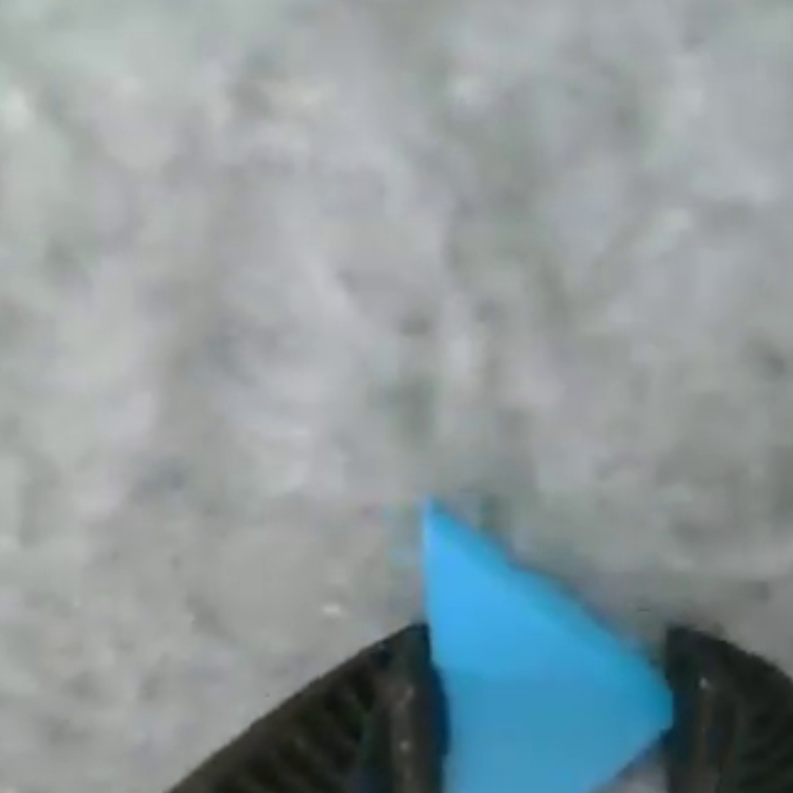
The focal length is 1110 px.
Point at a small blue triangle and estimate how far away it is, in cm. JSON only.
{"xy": [509, 644], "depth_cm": 12.2}
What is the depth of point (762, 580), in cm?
12.0
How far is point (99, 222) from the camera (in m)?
0.109
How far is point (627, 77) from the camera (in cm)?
9.8
